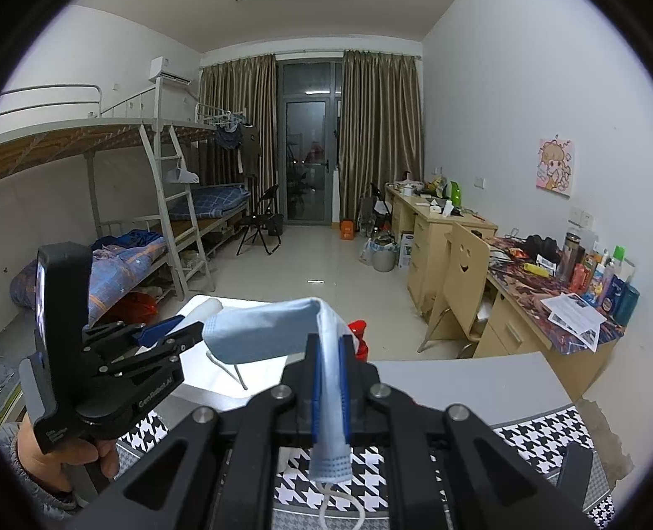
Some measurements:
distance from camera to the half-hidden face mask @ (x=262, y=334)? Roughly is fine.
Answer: Roughly 14 cm
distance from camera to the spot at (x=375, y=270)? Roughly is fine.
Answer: Roughly 254 cm
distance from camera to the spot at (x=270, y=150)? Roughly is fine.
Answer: Roughly 334 cm
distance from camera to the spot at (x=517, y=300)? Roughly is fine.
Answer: Roughly 63 cm
